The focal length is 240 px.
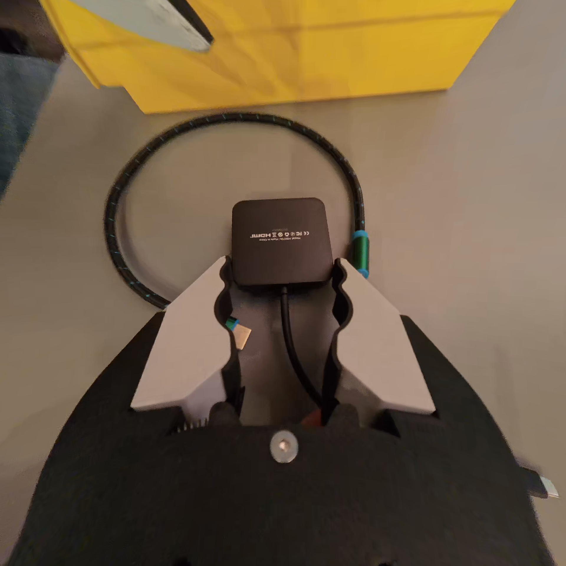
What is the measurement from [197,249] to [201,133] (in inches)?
4.17

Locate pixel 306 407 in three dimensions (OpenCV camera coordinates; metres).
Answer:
(0.014, 0.072, 0.138)

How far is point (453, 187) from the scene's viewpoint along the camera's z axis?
178 millimetres

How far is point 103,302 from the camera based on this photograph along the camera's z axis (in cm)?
15.9

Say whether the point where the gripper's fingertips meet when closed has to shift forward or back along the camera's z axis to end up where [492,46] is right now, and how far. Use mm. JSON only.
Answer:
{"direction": "forward", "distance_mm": 67}

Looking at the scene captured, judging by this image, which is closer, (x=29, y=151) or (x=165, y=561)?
(x=165, y=561)

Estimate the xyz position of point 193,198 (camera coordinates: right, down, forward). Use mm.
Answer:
(-69, -65, 182)

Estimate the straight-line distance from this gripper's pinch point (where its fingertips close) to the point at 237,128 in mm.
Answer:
131

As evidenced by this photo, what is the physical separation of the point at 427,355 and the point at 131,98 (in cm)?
29.5

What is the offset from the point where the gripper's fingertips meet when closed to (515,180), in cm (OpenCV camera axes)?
(17.4, -6.2, 2.6)

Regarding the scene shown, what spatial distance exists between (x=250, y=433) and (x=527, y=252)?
0.21 metres

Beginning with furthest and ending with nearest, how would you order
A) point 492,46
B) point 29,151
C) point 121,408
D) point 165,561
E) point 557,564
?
point 492,46, point 29,151, point 557,564, point 121,408, point 165,561

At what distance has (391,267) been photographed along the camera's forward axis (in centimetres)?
16.2

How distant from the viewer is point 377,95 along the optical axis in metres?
0.21

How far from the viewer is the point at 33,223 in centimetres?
17.8

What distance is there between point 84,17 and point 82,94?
9.8 cm

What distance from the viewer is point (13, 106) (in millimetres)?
219

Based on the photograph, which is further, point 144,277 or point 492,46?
point 492,46

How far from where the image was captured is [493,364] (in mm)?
142

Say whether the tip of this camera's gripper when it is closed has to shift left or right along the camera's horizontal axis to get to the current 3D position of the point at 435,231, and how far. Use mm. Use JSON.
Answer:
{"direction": "right", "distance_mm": 108}

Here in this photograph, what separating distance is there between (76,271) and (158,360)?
0.479ft

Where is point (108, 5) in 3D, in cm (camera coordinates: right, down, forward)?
(-4.8, -7.6, 6.5)

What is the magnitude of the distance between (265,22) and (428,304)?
0.676ft

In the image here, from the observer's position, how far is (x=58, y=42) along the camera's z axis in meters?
1.31

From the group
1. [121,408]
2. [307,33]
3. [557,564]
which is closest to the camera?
[121,408]

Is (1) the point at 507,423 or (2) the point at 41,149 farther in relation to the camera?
(2) the point at 41,149

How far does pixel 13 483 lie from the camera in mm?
130
